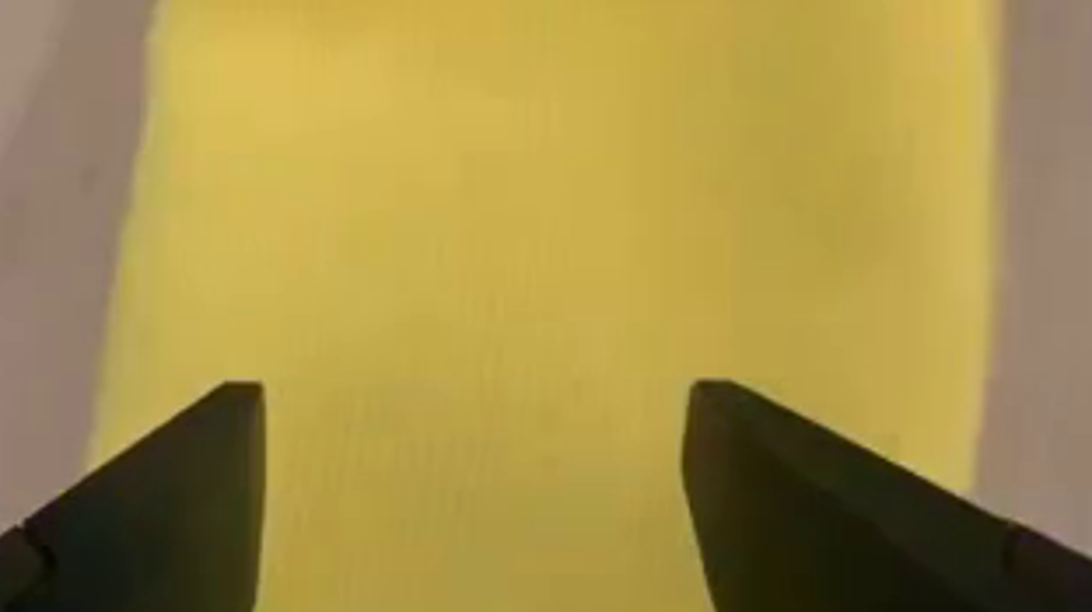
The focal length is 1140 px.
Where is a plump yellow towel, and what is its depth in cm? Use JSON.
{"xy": [572, 152], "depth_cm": 16.1}
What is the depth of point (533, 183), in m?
0.160
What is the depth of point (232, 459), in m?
0.090
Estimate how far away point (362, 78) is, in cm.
16.8
